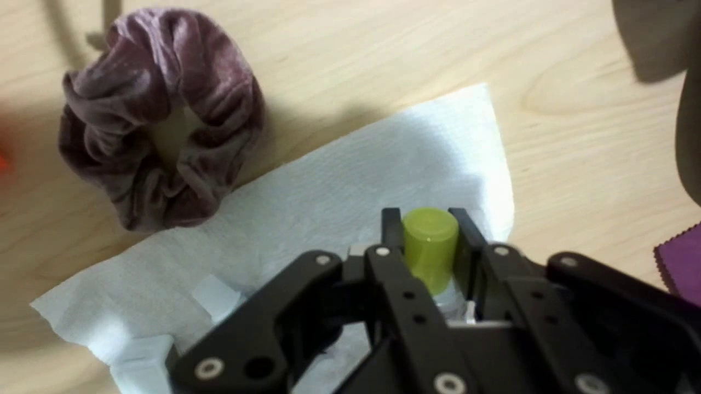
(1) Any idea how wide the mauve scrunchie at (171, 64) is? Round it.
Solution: Probably around 0.09 meters.
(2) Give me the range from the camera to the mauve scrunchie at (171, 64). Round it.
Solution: The depth is 0.17 meters.
